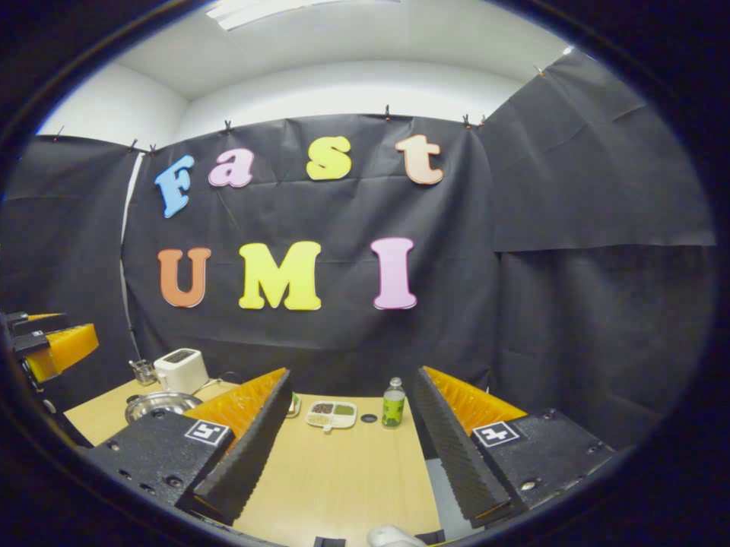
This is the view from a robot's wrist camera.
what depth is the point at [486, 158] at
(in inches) 35.7 inches
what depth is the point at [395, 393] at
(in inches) 23.3 inches
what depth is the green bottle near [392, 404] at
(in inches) 22.8 inches
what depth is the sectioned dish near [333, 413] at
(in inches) 26.6 inches
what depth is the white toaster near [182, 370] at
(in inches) 25.0 inches
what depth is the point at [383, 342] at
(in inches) 37.3 inches
